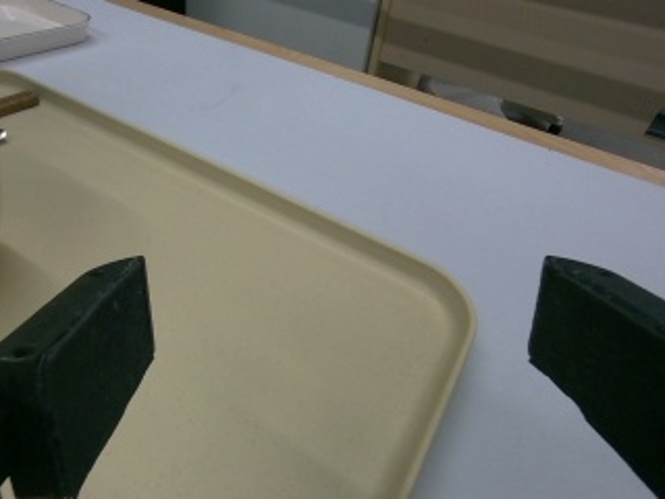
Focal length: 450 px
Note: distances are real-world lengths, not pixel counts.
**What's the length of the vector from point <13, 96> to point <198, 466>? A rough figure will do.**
approximately 289mm

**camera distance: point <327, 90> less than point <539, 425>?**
no

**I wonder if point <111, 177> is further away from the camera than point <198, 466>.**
yes

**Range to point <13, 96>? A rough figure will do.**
approximately 293mm

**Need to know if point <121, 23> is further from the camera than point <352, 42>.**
no

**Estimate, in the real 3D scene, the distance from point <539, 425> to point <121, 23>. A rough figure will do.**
approximately 527mm

